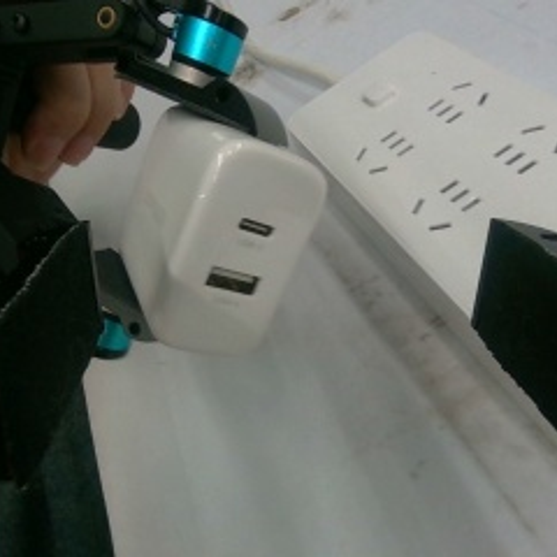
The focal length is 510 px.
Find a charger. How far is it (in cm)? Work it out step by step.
Pixel: (221, 244)
Opposite edges: (170, 345), (251, 137)
Span in pixels = √((251 - 170)² + (345 - 137)²) = 223 px
Physical span ≈ 5.2 cm
Depth = focal length · physical span / span in pixels = 510 · 5.2 / 223 = 11.9 cm
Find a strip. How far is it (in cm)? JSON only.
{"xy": [509, 175], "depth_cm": 18.7}
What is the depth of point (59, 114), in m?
0.173
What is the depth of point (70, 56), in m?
0.135
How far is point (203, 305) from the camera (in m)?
0.119
